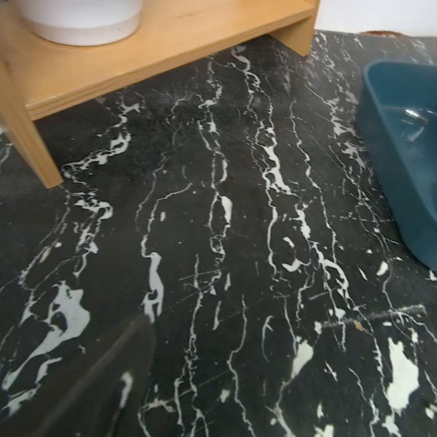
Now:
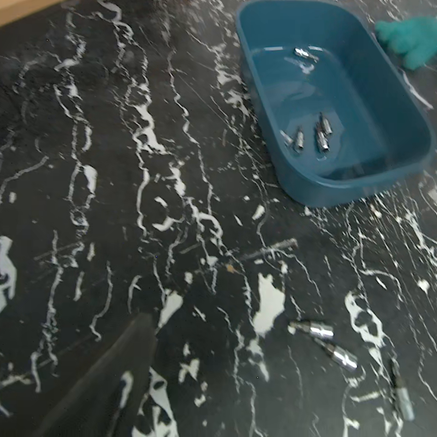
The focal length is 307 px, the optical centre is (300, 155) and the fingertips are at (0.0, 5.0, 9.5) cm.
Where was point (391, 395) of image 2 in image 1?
out of view
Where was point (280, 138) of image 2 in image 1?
[419, 191]
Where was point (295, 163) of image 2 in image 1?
out of view
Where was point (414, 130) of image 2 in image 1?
out of view
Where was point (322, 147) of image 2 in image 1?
out of view
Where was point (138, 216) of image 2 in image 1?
[269, 253]
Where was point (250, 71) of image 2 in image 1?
[382, 124]
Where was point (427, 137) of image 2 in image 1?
out of view
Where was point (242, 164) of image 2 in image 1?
[362, 215]
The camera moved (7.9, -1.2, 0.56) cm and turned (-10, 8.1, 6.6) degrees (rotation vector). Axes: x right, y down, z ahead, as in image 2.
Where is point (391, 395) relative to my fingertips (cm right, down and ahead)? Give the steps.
Same point in image 1: out of view, so can't triangulate
Estimated depth ≈ 23.2 cm
Right of the camera ≈ 6.9 cm
Down from the camera ≈ 17.0 cm
Offset = (right, down, depth) - fingertips = (6.9, 17.0, 23.2) - (0.0, 5.0, 9.5) = (6.9, 12.0, 13.7) cm
Would closing now pinch that exact spot? no
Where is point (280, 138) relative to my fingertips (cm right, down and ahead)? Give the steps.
Same point in image 1: (419, 191)
Lens distortion: small
Corrected for the turn = (419, 191) rotated by (10, -8.1, -6.6) degrees = (371, 126)
Parallax in x = 371 - 280 = 91 px
Pixels from centre = 371 - 300 = 71 px
Depth = (focal length · move right - pixels from centre · move ahead) / parallax = (307 · 7.9 - 71 · 0.56) / 91 = (2425.3 - 39.76) / 91 = 2385.54 / 91 = 26.2 cm
Right of the camera = (x - centre x) · depth / focal length = (280 - 300) · 26.2 / 307 = -1.7 cm
Down from the camera = (y - centre y) · depth / focal length = (138 - 155) · 26.2 / 307 = -1.5 cm
Offset = (right, down, depth) - fingertips = (-1.7, -1.5, 26.2) - (0.0, 5.0, 9.5) = (-1.7, -6.5, 16.7) cm
Would closing now pinch that exact spot? no
